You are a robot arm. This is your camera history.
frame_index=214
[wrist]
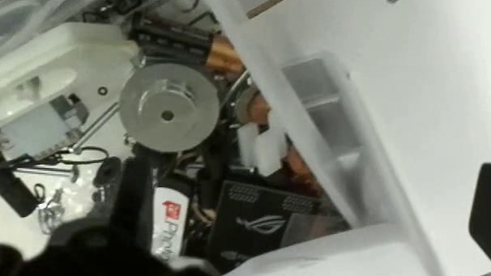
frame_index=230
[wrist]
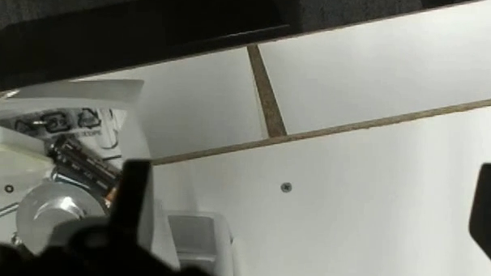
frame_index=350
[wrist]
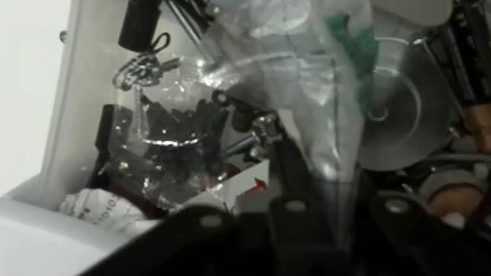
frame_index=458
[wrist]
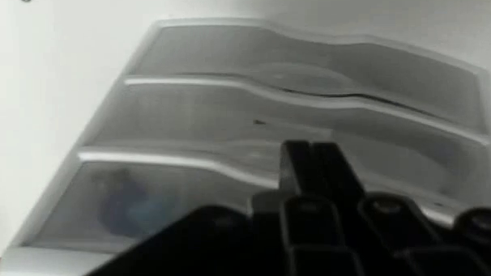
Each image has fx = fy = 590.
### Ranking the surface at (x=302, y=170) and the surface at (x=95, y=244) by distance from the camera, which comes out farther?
The surface at (x=95, y=244).

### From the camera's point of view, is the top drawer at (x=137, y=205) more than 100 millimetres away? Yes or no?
Yes.

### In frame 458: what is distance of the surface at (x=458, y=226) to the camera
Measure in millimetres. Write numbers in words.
One hundred thirty millimetres.

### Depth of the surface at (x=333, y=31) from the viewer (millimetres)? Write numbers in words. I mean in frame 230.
Six hundred seventy-six millimetres.

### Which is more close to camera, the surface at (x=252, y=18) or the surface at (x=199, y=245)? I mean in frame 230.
The surface at (x=199, y=245).

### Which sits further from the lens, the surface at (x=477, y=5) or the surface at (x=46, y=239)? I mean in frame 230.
The surface at (x=477, y=5).

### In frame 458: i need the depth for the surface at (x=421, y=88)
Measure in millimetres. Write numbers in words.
Two hundred eighty millimetres.

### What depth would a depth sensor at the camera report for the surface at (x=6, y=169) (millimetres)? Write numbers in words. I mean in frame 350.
Four hundred two millimetres.

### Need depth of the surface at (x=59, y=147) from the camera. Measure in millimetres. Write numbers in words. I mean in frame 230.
Two hundred sixty-three millimetres.

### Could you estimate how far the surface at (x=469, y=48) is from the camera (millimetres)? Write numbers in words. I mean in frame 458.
Two hundred ninety-eight millimetres.

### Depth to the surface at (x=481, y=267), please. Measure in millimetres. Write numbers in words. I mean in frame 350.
One hundred three millimetres.

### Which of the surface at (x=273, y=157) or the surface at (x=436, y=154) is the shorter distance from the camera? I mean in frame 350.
The surface at (x=273, y=157).

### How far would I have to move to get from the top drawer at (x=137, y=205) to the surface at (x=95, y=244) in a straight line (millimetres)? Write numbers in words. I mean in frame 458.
Twenty-one millimetres.

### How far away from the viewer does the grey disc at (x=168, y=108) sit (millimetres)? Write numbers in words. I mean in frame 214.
Two hundred forty-nine millimetres.

